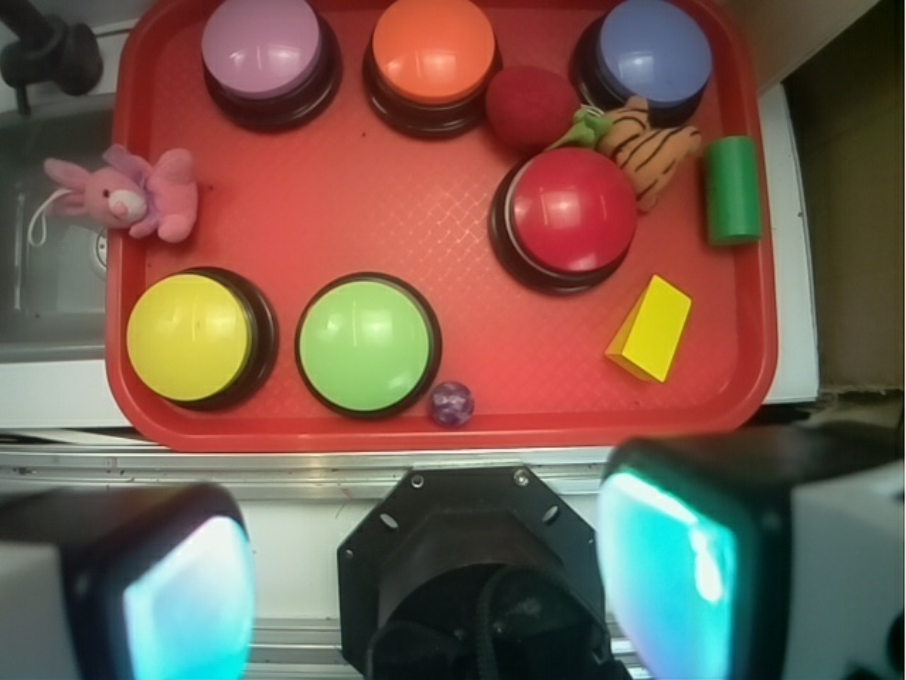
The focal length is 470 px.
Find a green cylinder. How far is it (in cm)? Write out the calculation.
Location: (732, 190)
Edges: (728, 136), (735, 244)
Size in pixels = √((735 − 728)² + (244 − 136)²) = 108 px
Actual size ≈ 6.6 cm
Depth = focal length × actual size ÷ size in pixels = 470 × 6.6 ÷ 108 = 28.7 cm
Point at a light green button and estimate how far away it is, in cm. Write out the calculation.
Location: (368, 343)
Edges: (296, 345), (440, 345)
Size in pixels = 440 − 296 = 144 px
Actual size ≈ 8.2 cm
Depth = focal length × actual size ÷ size in pixels = 470 × 8.2 ÷ 144 = 26.8 cm
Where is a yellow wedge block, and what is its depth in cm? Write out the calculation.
Location: (651, 330)
Edges: (628, 314), (678, 344)
Size in pixels = √((678 − 628)² + (344 − 314)²) = 58 px
Actual size ≈ 3.4 cm
Depth = focal length × actual size ÷ size in pixels = 470 × 3.4 ÷ 58 = 27.6 cm
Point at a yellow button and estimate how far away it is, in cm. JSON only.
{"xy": [193, 337], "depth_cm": 25.8}
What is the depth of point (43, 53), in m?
0.27
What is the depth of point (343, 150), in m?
0.29
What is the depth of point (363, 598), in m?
0.27
